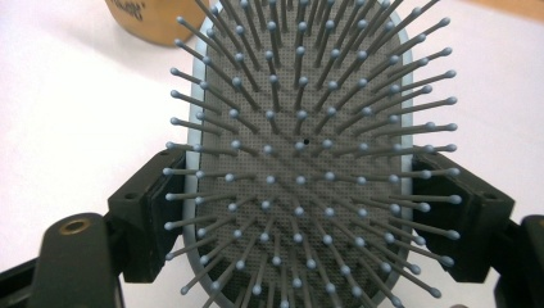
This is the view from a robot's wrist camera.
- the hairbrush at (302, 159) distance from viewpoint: 8.4 centimetres
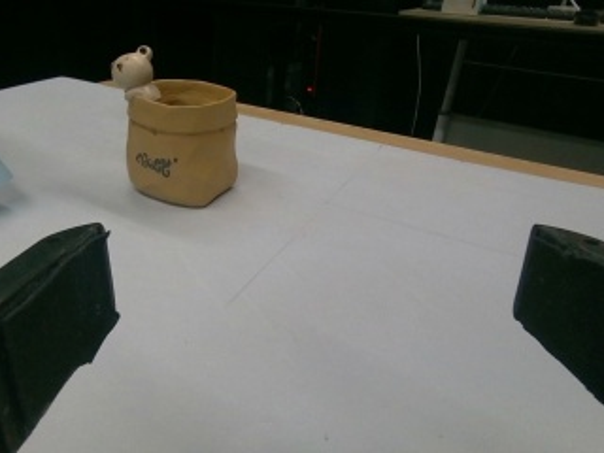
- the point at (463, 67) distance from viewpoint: 155.9 centimetres
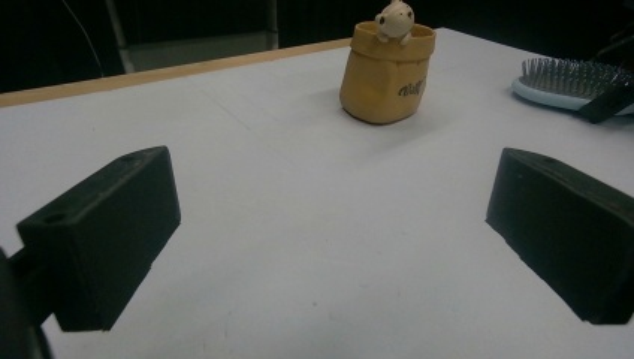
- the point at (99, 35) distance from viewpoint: 135.0 centimetres
